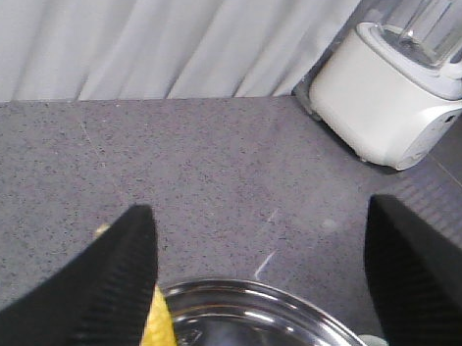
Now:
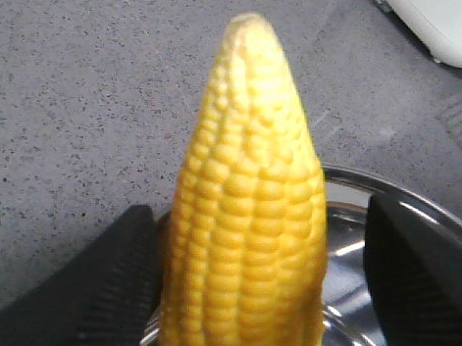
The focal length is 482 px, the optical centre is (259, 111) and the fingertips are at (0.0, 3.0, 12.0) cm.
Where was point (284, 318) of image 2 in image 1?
out of view
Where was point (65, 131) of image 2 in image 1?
[35, 258]
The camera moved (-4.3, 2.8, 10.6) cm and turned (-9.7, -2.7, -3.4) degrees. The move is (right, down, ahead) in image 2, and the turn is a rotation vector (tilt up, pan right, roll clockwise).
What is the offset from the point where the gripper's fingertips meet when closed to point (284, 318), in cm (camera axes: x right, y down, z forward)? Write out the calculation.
Match in image 1: out of view, so can't triangulate
Depth by eye ≈ 10.1 cm
Right of the camera = (x - centre x) · depth / focal length = (284 - 259) · 10.1 / 482 = 0.5 cm
Down from the camera = (y - centre y) · depth / focal length = (318 - 111) · 10.1 / 482 = 4.3 cm
Offset = (right, down, depth) - fingertips = (0.5, 4.3, 10.1) - (0.0, 3.0, 12.0) = (0.5, 1.3, -1.9) cm
Between the fingers? yes
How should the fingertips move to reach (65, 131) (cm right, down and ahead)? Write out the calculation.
Match in image 1: (35, 258)
Lens distortion: small
With the camera's turn undone = (35, 258) rotated by (9.7, 2.7, 3.4) degrees = (63, 158)
Disparity in y = 158 - 131 = 27 px
Pixels from centre = 158 - 111 = 47 px
Depth = (focal length · move down - pixels from centre · move ahead) / disparity = (482 · 2.8 - 47 · 10.6) / 27 = (1349.6 - 498.2) / 27 = 851.4 / 27 = 31.5 cm
Right of the camera = (x - centre x) · depth / focal length = (65 - 259) · 31.5 / 482 = -12.7 cm
Down from the camera = (y - centre y) · depth / focal length = (131 - 111) · 31.5 / 482 = 1.3 cm
Offset = (right, down, depth) - fingertips = (-12.7, 1.3, 31.5) - (0.0, 3.0, 12.0) = (-12.7, -1.7, 19.5) cm
Between the fingers? no
